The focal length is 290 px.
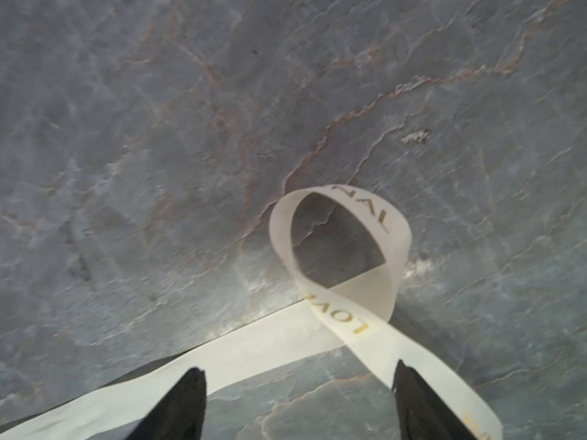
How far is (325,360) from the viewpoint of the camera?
145mm

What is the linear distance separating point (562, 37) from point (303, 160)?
104 millimetres

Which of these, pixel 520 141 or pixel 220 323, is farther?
pixel 220 323

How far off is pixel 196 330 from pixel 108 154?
8.9 cm

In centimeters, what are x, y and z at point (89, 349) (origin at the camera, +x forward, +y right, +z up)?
(15.7, -10.9, -6.5)

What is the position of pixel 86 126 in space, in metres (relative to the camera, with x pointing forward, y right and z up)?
(0.128, -0.090, 0.038)

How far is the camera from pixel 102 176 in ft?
0.44

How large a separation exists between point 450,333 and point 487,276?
3.0 cm

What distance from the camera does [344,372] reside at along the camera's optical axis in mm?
146

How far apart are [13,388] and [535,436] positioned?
0.935 feet

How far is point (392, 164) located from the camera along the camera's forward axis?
0.12m

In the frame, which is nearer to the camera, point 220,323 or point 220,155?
point 220,155

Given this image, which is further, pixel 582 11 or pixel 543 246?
pixel 543 246

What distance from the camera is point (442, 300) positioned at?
0.13 m

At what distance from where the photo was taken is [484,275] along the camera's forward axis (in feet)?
0.41

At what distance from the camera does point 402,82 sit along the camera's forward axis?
0.367 ft

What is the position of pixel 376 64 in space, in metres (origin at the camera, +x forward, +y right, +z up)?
(0.111, 0.033, 0.057)

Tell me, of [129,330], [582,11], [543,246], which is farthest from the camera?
[129,330]

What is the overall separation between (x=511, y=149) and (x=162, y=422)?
0.15 metres

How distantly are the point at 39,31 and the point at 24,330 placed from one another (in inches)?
5.48

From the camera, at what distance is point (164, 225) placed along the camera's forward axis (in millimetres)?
136

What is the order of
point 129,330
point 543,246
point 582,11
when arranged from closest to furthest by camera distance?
point 582,11
point 543,246
point 129,330

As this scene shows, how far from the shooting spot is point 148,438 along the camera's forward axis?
65 millimetres
